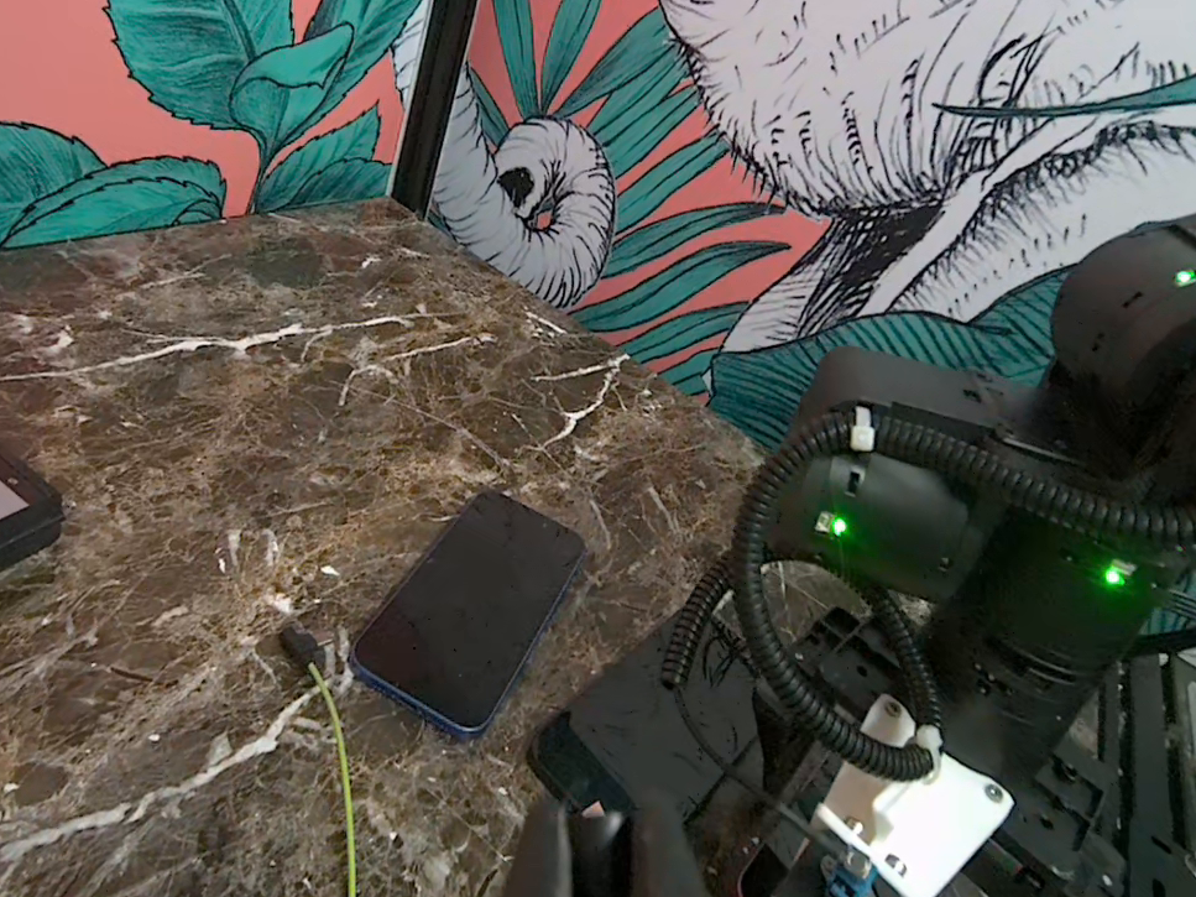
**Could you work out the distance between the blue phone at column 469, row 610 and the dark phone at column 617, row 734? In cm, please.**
9.2 cm.

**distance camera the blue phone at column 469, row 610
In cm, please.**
41.9 cm.

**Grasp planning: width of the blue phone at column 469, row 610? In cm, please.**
7.3 cm.

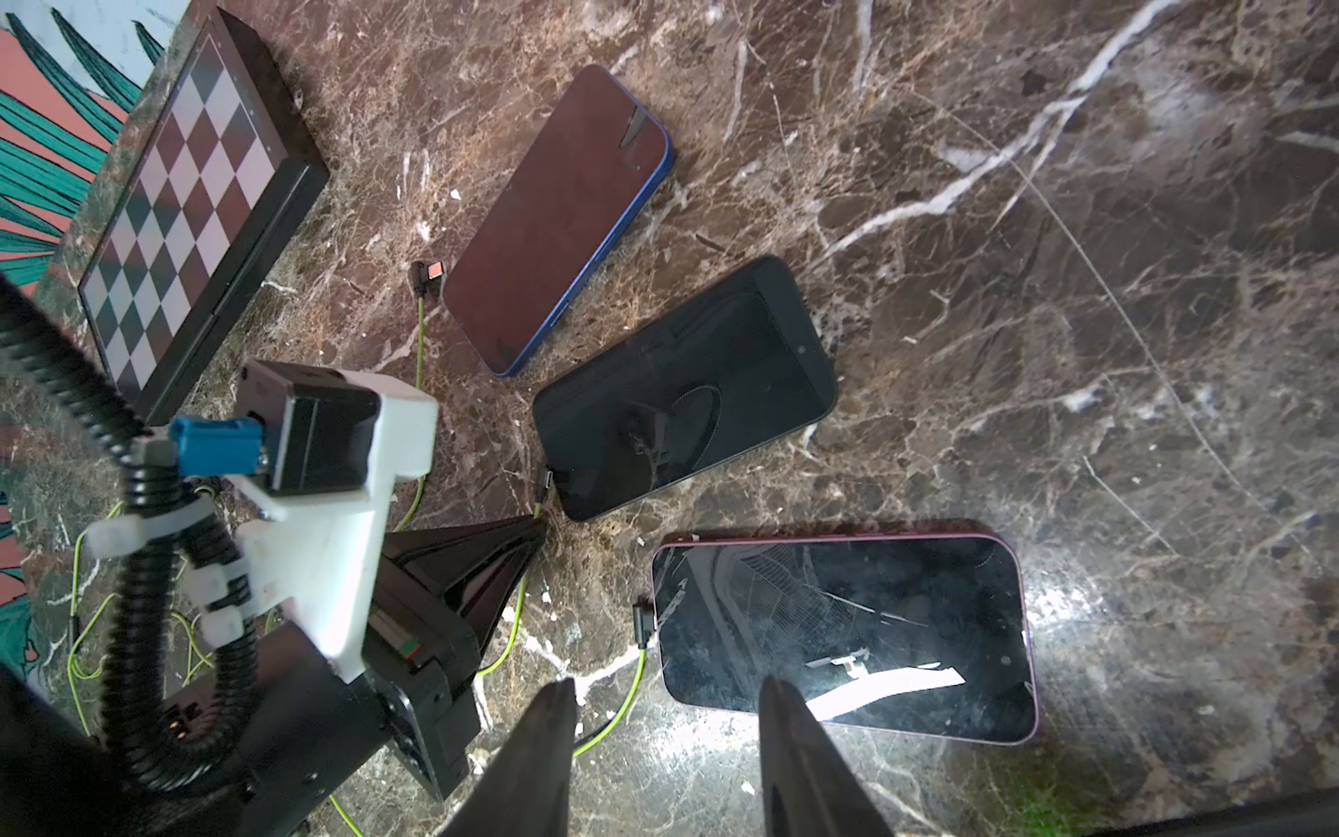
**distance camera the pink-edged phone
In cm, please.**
18.9 cm.

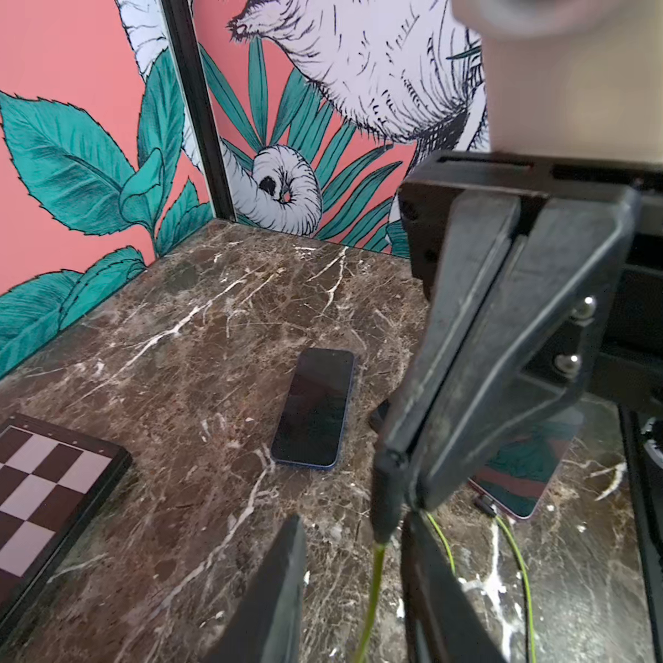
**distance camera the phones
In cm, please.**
41.3 cm.

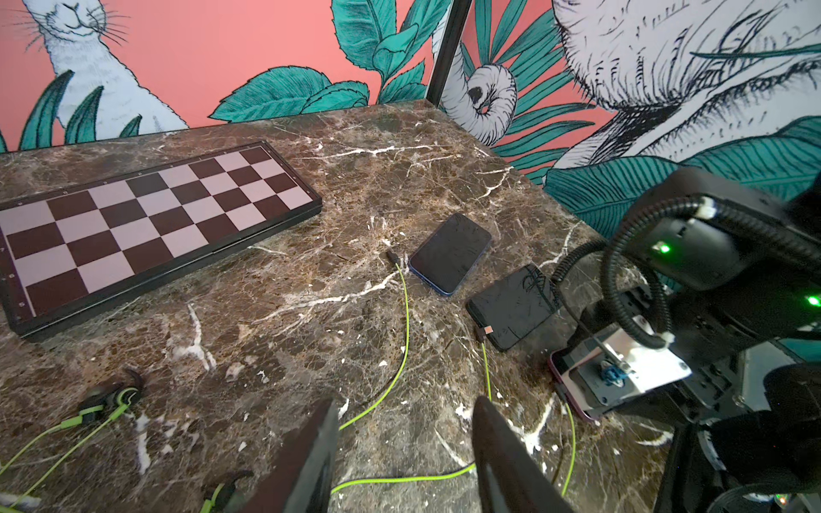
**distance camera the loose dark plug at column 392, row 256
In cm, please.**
38.4 cm.

